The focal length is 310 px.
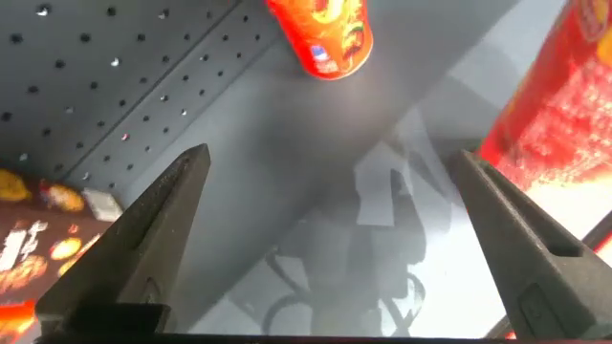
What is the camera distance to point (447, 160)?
8.14 inches

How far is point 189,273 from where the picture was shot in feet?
0.749

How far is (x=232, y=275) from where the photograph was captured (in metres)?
0.218

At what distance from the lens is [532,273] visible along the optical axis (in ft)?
0.262

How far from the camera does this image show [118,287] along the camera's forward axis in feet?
0.220

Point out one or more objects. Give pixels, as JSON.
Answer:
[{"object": "back can", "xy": [325, 38]}]
